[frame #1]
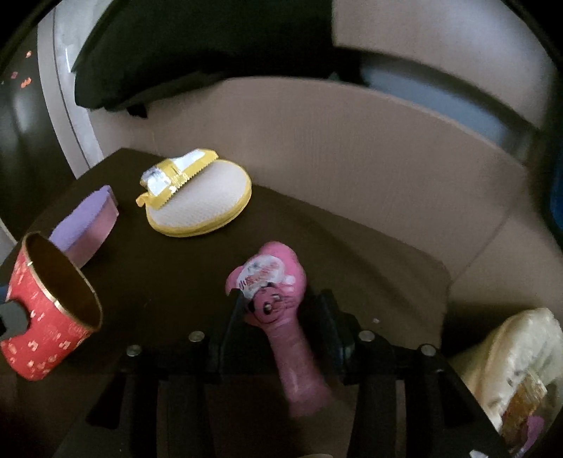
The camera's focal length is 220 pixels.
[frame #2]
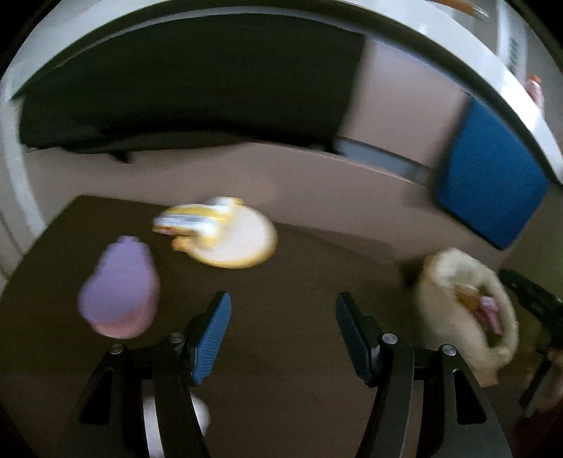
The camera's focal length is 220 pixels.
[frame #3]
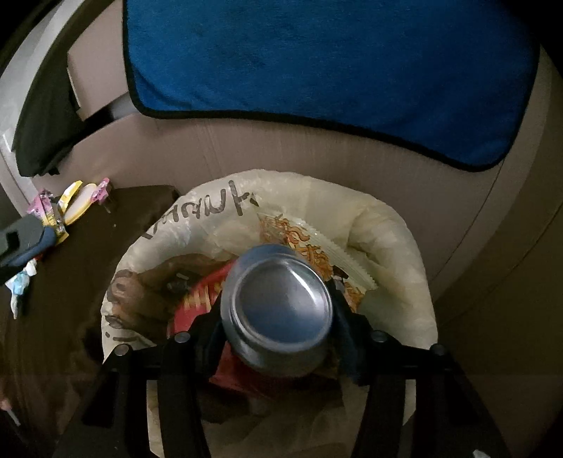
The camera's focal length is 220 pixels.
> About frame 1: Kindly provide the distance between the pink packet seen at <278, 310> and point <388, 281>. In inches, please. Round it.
3 in
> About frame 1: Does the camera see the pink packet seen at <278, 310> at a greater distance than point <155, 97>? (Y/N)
N
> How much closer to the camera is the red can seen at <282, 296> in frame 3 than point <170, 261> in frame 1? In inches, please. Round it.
2 in
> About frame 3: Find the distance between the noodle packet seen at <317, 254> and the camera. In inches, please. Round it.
6 in
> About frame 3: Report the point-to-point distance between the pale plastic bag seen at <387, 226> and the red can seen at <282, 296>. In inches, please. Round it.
3 in
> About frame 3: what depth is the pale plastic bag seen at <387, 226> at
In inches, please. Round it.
5 in
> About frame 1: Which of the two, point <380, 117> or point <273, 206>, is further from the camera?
Point <273, 206>
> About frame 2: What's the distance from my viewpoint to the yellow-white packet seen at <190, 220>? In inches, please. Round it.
9 in
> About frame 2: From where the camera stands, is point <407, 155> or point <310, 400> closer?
Point <310, 400>
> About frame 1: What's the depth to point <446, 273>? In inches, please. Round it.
5 in
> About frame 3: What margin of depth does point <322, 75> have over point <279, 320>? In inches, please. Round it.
1 in
